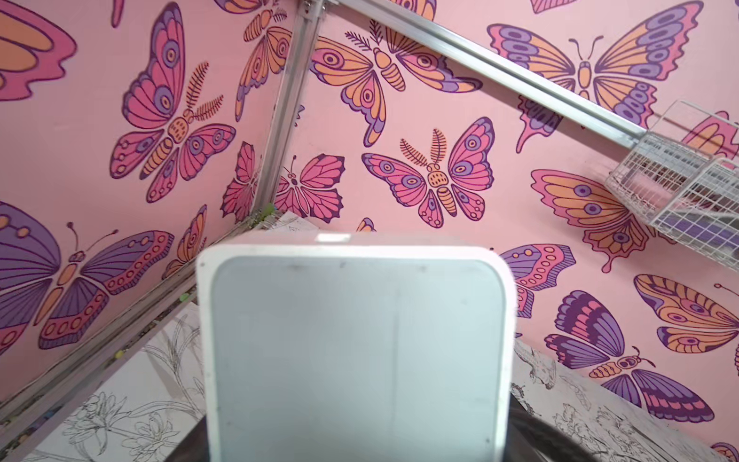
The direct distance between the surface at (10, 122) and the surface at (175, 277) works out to 320 mm.
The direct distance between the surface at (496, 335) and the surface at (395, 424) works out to 31 mm.
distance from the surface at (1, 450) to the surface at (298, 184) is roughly 532 mm
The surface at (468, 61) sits 501 mm from the camera.
